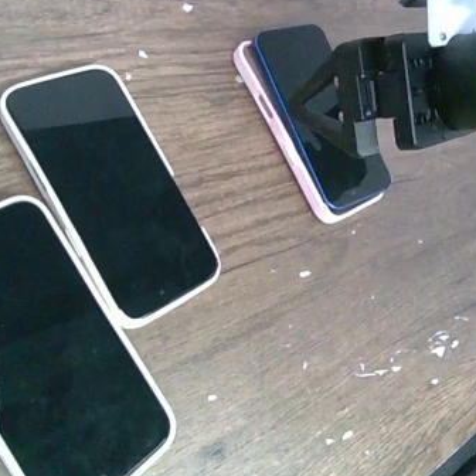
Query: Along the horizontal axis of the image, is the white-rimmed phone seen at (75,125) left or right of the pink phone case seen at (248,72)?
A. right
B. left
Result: B. left
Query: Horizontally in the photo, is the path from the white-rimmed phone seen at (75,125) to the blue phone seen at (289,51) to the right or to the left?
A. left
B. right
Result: B. right
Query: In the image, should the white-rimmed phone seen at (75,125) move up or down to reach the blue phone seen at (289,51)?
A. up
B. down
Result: A. up
